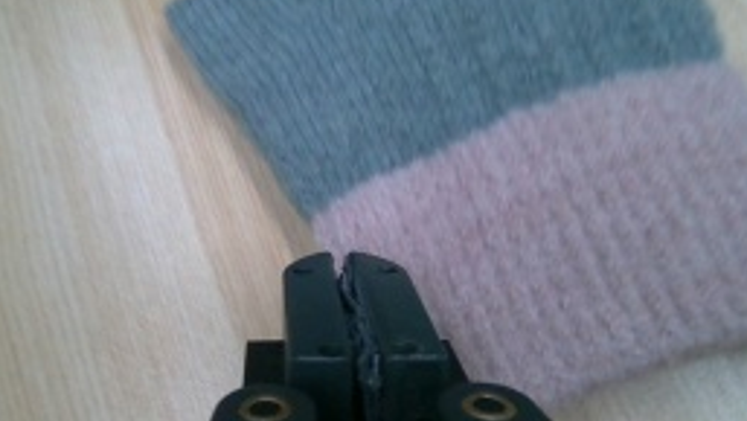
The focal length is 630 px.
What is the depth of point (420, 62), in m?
0.132
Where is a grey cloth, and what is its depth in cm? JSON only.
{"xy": [408, 21], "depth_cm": 13.5}
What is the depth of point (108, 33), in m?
0.156
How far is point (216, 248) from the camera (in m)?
0.137
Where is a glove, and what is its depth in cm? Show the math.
Location: (466, 68)
Edges: (315, 225), (717, 35)
Size in pixels = sqrt((717 - 315)^2 + (225 - 35)^2) = 445 px
Physical size: about 8.7 cm
Depth = focal length * physical size / size in pixels = 630 * 8.7 / 445 = 12.3 cm
